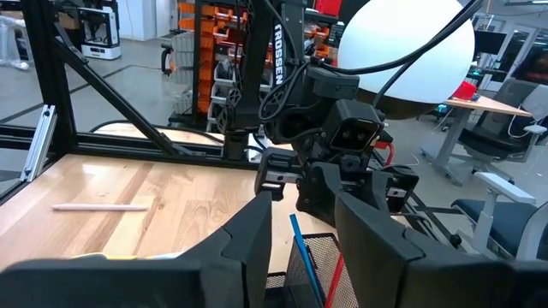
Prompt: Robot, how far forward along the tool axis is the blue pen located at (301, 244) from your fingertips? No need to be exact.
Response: Around 17 centimetres to go.

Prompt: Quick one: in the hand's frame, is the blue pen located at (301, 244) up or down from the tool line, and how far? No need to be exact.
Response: It's 15 centimetres down.

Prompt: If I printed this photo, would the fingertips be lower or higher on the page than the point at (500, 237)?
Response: The fingertips are higher in the photo.

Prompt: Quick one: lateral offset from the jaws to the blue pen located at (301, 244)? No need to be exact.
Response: 2 centimetres right.

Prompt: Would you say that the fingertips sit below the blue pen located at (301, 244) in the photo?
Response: No.

